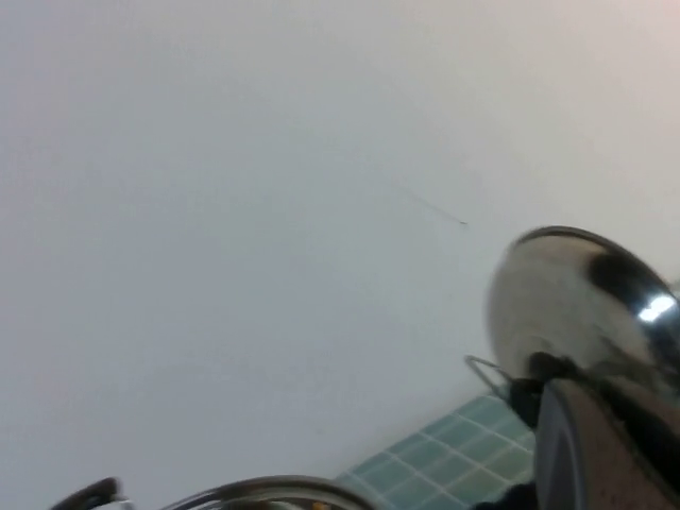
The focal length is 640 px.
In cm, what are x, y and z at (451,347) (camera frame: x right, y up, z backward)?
(14.1, -10.3, -78.6)

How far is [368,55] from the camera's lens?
679 millimetres

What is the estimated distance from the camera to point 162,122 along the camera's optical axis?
0.59 m

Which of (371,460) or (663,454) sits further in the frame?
(371,460)

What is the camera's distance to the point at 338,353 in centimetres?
71.6

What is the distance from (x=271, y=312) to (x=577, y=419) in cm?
58.8

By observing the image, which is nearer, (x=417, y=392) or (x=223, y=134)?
(x=223, y=134)

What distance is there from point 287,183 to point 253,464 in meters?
0.30

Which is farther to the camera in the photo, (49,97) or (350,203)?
(350,203)

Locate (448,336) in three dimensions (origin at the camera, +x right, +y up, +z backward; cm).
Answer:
(13.8, -8.8, -78.2)

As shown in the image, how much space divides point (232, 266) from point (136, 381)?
144 mm

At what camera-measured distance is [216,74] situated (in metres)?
0.61

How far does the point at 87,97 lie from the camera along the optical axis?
1.843 ft

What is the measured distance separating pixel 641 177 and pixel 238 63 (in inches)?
23.43

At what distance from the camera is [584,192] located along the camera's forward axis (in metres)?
0.86

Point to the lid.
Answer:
(574, 308)

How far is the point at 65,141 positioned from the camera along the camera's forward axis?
1.832 feet

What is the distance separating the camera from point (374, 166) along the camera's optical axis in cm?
70.4
